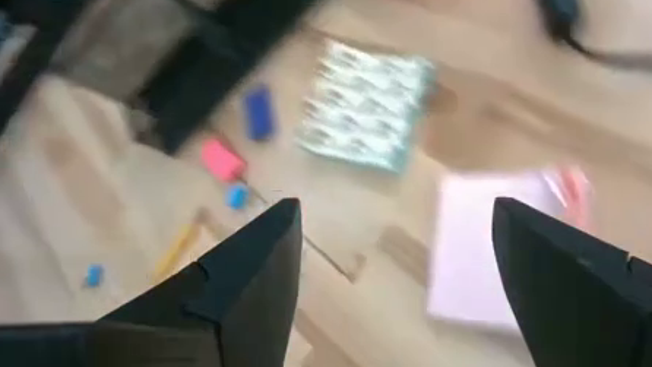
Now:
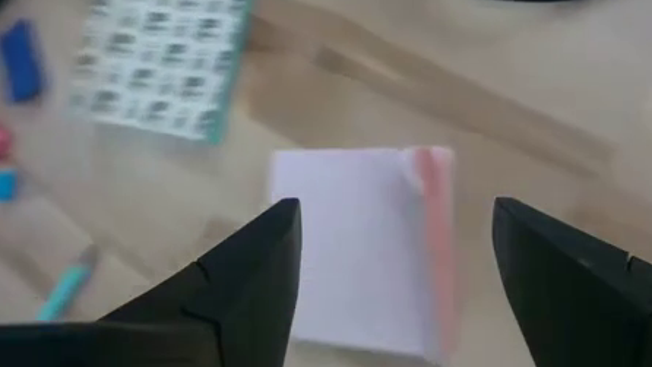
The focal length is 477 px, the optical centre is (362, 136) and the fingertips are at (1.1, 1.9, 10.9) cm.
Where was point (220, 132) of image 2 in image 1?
[402, 163]
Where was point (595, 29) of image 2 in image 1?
out of view
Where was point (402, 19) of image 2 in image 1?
[551, 83]
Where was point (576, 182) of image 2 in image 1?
out of view
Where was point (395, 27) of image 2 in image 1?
[545, 88]
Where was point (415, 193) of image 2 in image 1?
[560, 212]
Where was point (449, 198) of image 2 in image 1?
[589, 217]
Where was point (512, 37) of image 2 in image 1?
[642, 95]
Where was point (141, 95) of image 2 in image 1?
[345, 135]
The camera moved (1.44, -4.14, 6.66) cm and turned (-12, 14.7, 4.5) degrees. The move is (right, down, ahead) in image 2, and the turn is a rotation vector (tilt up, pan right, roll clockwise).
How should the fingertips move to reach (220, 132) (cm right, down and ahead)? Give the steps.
Same point in image 1: (402, 163)
Lens distortion: small
Corrected for the turn = (402, 163) rotated by (12, -14.7, -4.5) degrees = (276, 63)
Disparity in y = 63 - 132 = -69 px
Pixels from centre = 63 - 136 = -73 px
Depth = (focal length * move down - pixels from centre * move ahead) / disparity = (477 * (-4.14) - (-73) * 6.66) / (-69) = (-1974.78 - (-486.18)) / (-69) = -1488.6 / (-69) = 21.6 cm
Right of the camera = (x - centre x) * depth / focal length = (220 - 362) * 21.6 / 477 = -6.4 cm
Down from the camera = (y - centre y) * depth / focal length = (132 - 136) * 21.6 / 477 = -0.2 cm
From the fingertips = (right, down, depth) - fingertips = (-6.4, -0.2, 21.6) - (1.1, 1.9, 10.9) = (-7.5, -2.1, 10.7) cm
Would closing now pinch that exact spot? no
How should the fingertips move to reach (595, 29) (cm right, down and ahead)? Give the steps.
Same point in image 1: out of view, so can't triangulate
Estimated depth: about 17.8 cm
Right of the camera = (x - centre x) * depth / focal length = (595 - 362) * 17.8 / 477 = 8.7 cm
Down from the camera = (y - centre y) * depth / focal length = (29 - 136) * 17.8 / 477 = -4.0 cm
From the fingertips = (right, down, depth) - fingertips = (8.7, -4.0, 17.8) - (1.1, 1.9, 10.9) = (7.6, -5.9, 6.9) cm
Would closing now pinch that exact spot? no
